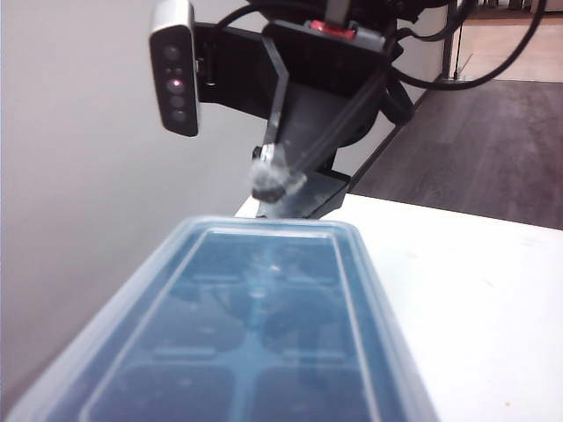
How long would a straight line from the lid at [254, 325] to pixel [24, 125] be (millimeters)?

~566 millimeters

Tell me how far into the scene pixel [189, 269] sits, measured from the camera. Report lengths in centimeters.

~13.8 centimeters

